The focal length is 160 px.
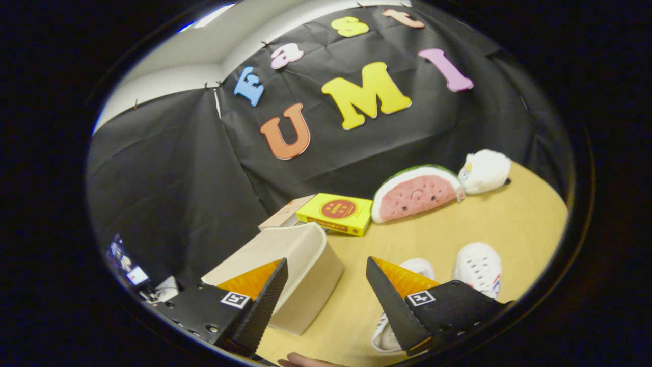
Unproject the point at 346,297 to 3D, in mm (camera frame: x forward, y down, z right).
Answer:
(253, 253, 31)

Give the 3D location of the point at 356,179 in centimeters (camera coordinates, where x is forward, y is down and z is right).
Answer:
(82.7, -4.0, 13.2)

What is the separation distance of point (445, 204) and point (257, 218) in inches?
42.99

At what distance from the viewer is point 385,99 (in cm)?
61.9

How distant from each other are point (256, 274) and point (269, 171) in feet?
3.236

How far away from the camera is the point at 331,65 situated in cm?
62.4

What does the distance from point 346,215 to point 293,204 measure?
0.320 meters

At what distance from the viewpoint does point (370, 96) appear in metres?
0.641

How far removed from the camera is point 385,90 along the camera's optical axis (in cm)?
60.0

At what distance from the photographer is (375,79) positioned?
58.9cm

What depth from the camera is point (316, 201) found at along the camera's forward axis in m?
0.642

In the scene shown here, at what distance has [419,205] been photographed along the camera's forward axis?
0.421 m

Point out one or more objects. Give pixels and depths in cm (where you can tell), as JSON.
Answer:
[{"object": "cream storage box", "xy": [300, 264]}, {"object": "watermelon plush", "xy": [415, 193], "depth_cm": 42.0}, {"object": "tan carton", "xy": [285, 213], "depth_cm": 65.4}, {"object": "yellow flat box", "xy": [336, 213], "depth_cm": 54.2}, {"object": "white plush", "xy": [484, 171]}, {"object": "wooden table", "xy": [509, 224]}]

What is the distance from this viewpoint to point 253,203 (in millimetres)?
1061

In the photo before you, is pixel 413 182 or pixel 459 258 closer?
pixel 459 258

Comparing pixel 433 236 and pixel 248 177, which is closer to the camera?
pixel 433 236

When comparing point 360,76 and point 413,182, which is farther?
point 360,76

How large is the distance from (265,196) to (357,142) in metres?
0.752
